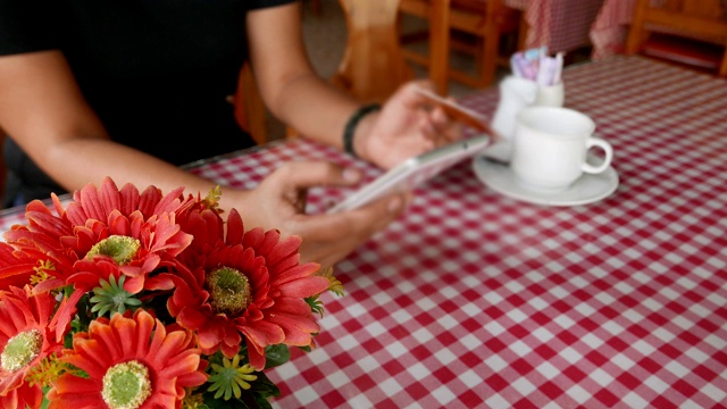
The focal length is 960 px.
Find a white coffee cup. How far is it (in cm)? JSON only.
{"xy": [554, 148], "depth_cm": 87.4}
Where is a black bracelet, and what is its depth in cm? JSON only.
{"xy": [354, 124], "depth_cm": 104.1}
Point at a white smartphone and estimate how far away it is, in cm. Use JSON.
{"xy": [414, 172], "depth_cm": 81.8}
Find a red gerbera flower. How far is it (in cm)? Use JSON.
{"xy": [243, 288], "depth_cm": 54.3}
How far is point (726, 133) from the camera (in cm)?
103.7
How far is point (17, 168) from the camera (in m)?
1.087
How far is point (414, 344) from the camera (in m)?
0.732
